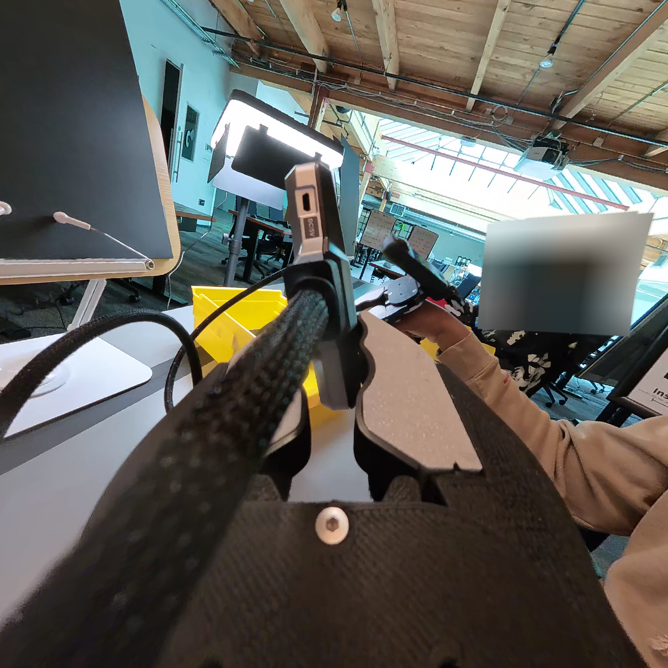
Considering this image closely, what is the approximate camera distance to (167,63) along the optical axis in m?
4.155

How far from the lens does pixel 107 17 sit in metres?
0.321

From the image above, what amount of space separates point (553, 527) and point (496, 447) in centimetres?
1.7

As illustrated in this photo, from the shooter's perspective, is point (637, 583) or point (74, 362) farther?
point (74, 362)

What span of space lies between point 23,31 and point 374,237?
2.527 m

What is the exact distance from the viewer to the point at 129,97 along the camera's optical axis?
344mm

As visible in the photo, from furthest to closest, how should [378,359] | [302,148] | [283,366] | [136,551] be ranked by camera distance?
[302,148]
[378,359]
[283,366]
[136,551]

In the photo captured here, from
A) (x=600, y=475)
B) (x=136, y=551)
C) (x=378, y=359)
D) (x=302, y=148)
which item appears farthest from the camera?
(x=302, y=148)

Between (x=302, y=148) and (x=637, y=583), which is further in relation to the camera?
(x=302, y=148)

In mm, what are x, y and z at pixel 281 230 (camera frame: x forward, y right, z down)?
(3162, -587, -1168)

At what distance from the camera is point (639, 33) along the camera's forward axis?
246.4cm

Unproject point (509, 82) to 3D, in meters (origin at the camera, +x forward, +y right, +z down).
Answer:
(3.779, 2.362, -3.389)

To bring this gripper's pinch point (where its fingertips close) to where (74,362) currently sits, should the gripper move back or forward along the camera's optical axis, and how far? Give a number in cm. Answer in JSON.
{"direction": "forward", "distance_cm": 23.4}

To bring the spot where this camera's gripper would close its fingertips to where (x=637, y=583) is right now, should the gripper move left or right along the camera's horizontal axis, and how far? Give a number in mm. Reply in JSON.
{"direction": "right", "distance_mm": 294}

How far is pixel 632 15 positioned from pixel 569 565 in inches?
176.10

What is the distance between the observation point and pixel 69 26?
0.287 metres

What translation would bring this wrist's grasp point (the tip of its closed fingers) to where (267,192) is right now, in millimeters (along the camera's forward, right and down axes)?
(583, -173, -358)

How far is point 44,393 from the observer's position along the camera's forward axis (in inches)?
12.64

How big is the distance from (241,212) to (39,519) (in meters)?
0.714

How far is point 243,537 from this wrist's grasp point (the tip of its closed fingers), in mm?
107

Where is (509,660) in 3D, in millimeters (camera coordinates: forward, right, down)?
(37, 23, 43)

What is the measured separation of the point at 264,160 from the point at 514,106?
15.277 ft

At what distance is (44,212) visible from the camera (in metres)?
0.268

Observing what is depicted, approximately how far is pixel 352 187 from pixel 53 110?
111.0cm

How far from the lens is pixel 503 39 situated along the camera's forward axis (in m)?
3.145

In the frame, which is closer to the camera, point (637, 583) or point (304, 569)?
point (304, 569)

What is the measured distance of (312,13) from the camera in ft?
12.445
